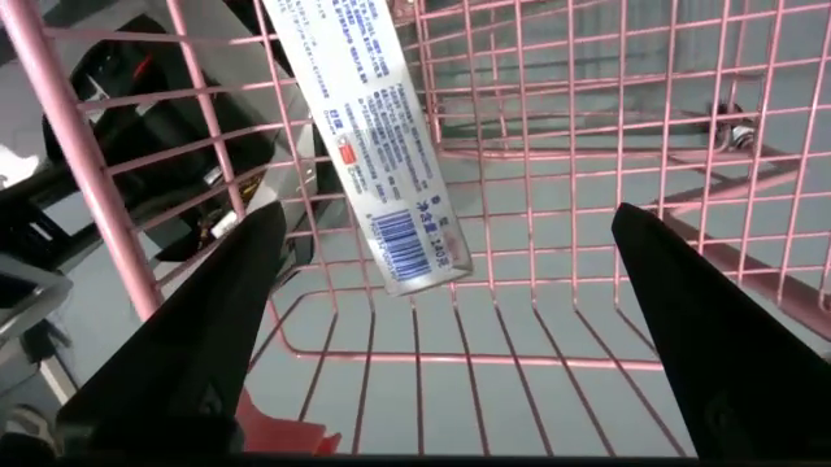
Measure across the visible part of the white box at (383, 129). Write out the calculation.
Actual size ≈ 4.1 cm
Edges: (328, 153), (421, 113)
Size in the image = √((421 − 328)² + (153 − 113)²) = 101 px
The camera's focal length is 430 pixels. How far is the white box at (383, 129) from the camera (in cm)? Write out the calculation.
Depth = focal length × actual size / size in the image = 430 × 4.1 / 101 = 17.5 cm
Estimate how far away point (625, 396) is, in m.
1.02
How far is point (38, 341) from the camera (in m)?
1.22
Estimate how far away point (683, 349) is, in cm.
9.2
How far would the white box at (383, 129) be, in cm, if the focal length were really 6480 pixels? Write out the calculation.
Depth = focal length × actual size / size in the image = 6480 × 4.1 / 101 = 263.0 cm
